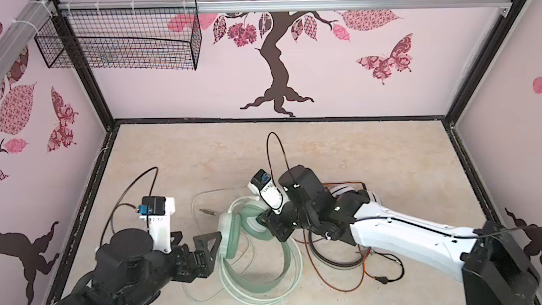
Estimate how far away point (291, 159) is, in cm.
113.5
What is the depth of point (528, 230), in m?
0.95
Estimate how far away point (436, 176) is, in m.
1.09
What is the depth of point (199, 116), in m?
1.27
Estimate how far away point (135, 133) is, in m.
1.21
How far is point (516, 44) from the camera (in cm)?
97.6
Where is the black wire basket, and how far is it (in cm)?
(120, 29), 95.8 cm
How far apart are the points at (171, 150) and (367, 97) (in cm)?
67.4
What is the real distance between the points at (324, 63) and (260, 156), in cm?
35.1
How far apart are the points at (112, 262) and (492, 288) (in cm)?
47.3
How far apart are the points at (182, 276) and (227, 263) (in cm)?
19.0
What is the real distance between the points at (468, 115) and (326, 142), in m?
0.49
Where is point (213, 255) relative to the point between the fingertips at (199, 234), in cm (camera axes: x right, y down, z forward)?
3.6, 2.3, -6.2
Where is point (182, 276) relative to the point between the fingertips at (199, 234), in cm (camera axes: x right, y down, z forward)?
-1.0, 4.7, -9.5
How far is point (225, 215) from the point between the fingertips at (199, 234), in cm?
11.8
